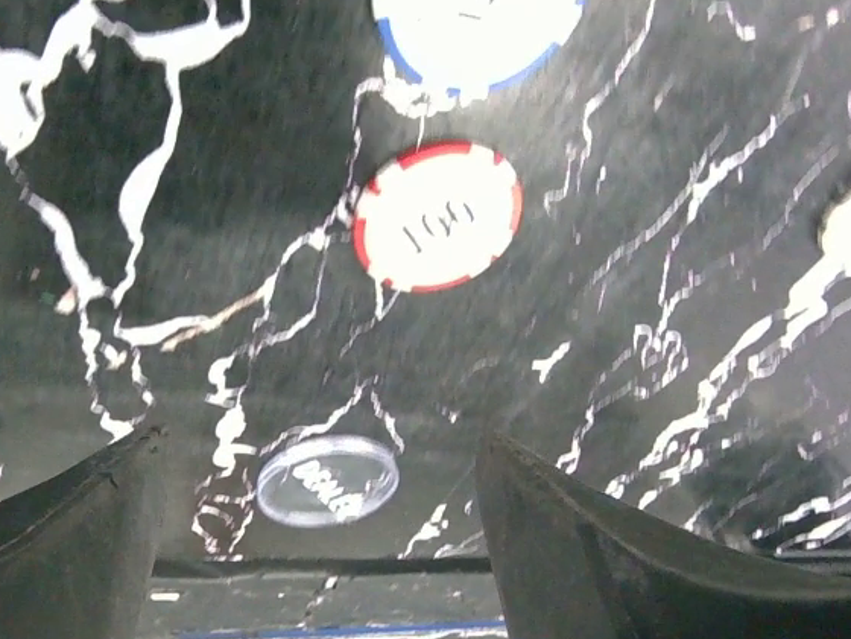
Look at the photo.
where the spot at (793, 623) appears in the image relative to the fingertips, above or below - Below
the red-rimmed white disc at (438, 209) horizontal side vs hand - Right
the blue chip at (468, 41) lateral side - Right
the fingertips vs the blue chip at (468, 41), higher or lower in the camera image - Lower
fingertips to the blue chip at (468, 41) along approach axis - 0.042 metres
